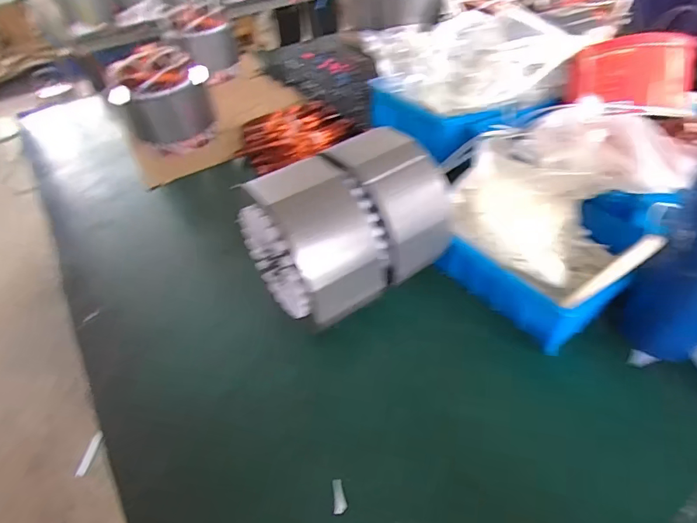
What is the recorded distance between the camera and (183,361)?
0.401 m

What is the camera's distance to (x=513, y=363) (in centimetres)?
41.6

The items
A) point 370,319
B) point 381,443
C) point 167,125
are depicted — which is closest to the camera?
point 381,443

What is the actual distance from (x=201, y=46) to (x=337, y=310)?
0.843 metres

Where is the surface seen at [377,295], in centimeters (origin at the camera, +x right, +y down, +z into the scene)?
(2.8, 3.2, 39.4)

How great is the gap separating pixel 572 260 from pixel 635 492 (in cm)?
20.8

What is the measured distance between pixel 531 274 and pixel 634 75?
0.300 m

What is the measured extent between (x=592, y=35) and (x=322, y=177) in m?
0.455

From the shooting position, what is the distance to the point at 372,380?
1.262 ft

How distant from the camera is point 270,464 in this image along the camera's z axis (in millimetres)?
333

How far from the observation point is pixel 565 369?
40.6 centimetres

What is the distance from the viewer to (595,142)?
37.5cm

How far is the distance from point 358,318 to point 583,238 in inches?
9.55

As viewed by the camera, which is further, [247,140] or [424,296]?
[247,140]

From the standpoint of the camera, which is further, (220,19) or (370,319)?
(220,19)

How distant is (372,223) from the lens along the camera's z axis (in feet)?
1.218

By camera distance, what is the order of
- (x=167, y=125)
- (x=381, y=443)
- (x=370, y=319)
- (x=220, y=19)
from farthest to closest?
(x=220, y=19) > (x=167, y=125) > (x=370, y=319) > (x=381, y=443)

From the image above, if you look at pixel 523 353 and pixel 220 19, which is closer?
pixel 523 353

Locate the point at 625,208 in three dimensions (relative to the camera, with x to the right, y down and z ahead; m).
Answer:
(0.268, -0.051, 0.408)

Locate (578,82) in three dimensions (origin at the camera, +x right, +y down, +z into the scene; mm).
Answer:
(304, -236, 556)

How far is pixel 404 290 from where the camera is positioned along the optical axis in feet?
1.392

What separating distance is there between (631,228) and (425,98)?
1.033ft

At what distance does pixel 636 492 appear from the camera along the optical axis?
0.354 metres
